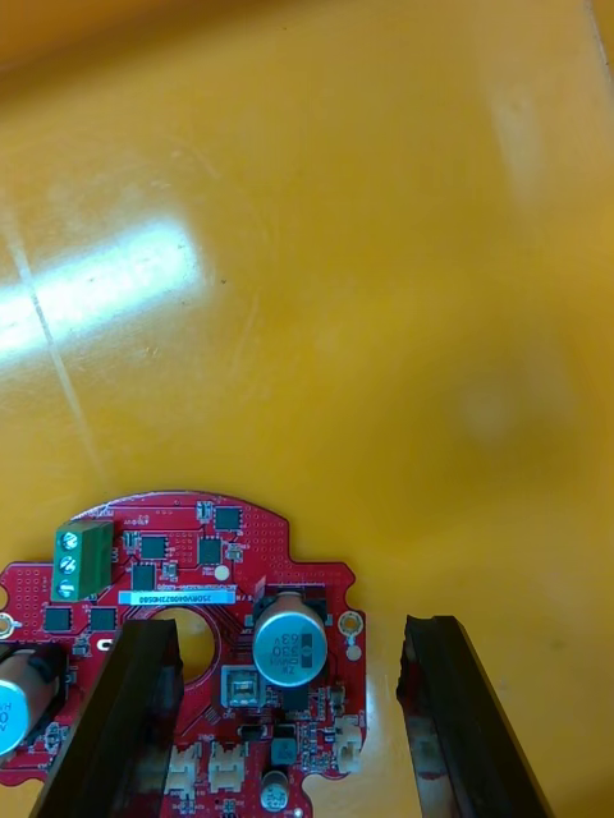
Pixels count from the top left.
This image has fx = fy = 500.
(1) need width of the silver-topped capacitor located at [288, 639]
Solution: 15 millimeters
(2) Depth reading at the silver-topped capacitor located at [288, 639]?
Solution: 106 millimeters
